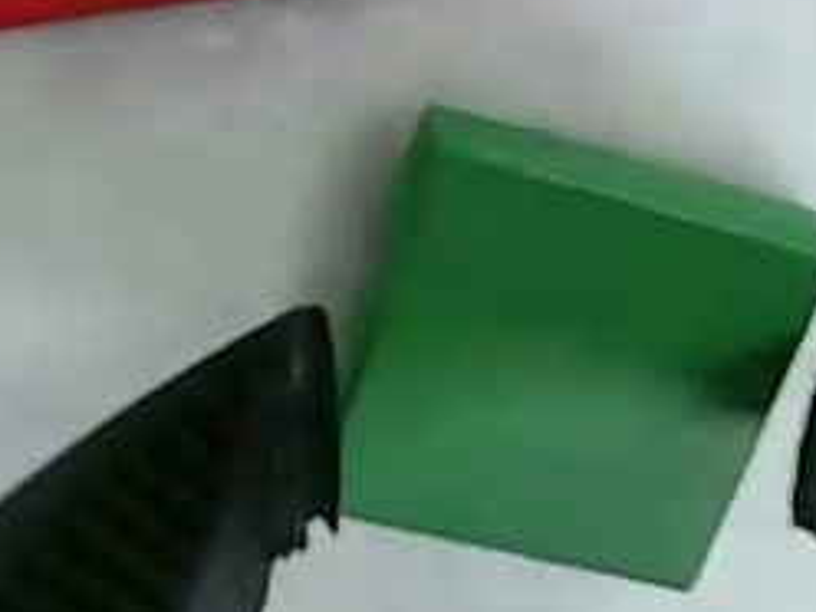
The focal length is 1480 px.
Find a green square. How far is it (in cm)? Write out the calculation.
Pixel: (590, 314)
Edge pixels: (369, 305), (768, 405)
Apparent size = √((768 − 369)² + (405 − 305)²) = 411 px
Physical size ≈ 3.3 cm
Depth = focal length × physical size / apparent size = 1480 × 3.3 / 411 = 11.9 cm
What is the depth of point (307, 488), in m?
0.115
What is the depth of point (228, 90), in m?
0.120
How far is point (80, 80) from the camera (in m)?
0.120
